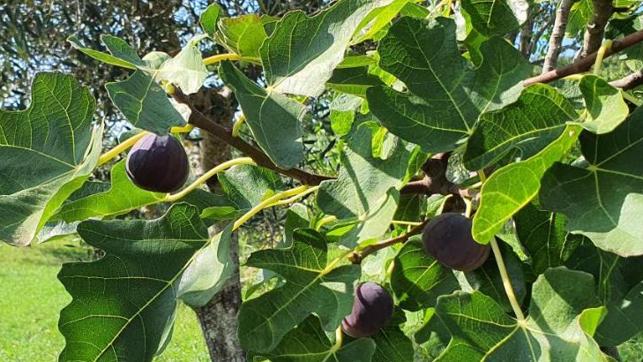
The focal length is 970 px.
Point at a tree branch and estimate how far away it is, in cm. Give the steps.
Pixel: (243, 144)
Edges: (171, 96), (315, 184)
Apparent span = √((315 - 171)² + (184 - 96)²) = 169 px
Physical span ≈ 13.6 cm
Depth = focal length · physical span / apparent span = 970 · 13.6 / 169 = 78.1 cm
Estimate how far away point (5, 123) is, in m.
0.747
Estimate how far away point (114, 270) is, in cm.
76.6
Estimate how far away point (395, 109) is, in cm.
70.6
